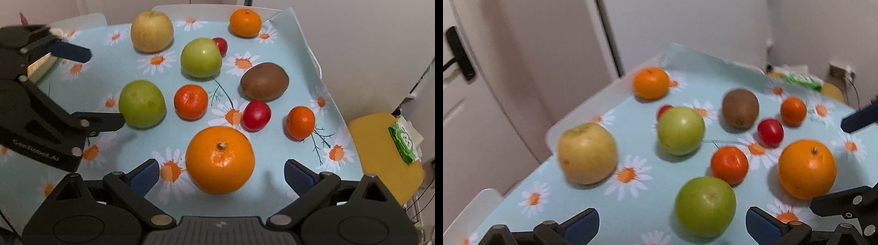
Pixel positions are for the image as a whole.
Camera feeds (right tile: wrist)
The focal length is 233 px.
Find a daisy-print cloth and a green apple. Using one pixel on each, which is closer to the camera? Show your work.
Daisy-print cloth: at (619, 215), depth ≈ 23.3 cm
Green apple: at (706, 205), depth ≈ 17.5 cm
Comparison: 17.5 < 23.3
Closer: green apple
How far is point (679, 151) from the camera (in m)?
0.26
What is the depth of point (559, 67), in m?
0.58
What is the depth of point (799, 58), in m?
1.17
